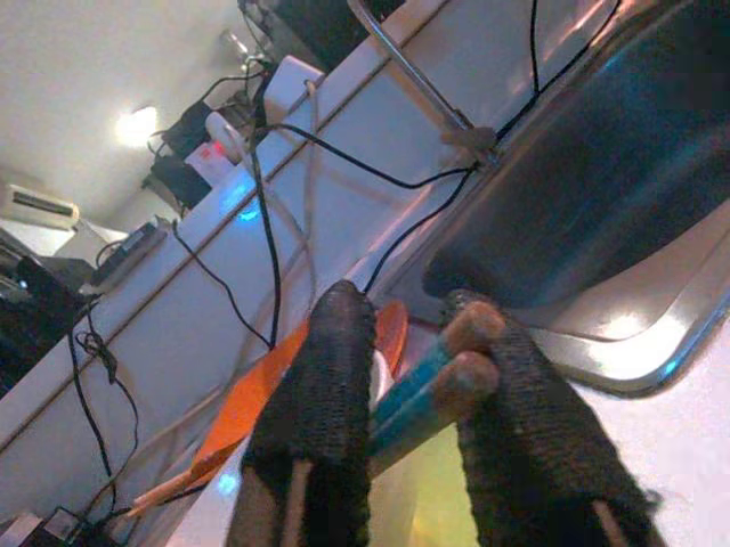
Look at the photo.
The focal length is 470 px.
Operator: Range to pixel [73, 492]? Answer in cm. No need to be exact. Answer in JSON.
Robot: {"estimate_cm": 53}
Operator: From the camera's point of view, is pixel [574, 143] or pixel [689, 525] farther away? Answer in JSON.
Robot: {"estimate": "pixel [574, 143]"}
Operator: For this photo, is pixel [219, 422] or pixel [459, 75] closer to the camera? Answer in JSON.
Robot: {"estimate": "pixel [219, 422]"}
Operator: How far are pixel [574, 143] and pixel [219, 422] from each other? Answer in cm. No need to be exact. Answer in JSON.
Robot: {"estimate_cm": 51}
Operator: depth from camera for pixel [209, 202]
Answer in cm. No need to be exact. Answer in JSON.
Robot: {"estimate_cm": 55}
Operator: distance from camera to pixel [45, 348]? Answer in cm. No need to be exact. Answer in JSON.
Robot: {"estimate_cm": 57}
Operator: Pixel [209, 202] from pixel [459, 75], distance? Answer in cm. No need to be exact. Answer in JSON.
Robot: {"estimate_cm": 38}
